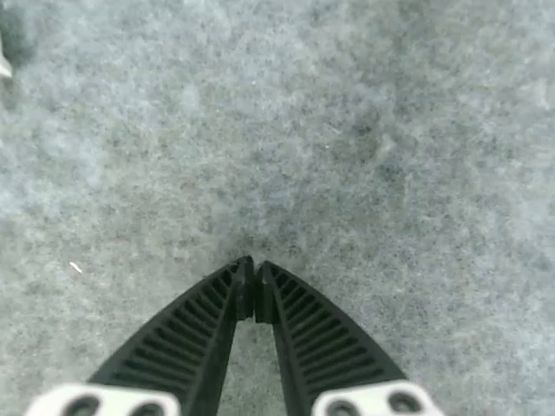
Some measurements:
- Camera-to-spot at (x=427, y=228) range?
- 13 cm
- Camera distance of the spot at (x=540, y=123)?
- 13 cm
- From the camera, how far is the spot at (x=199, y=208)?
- 12 cm
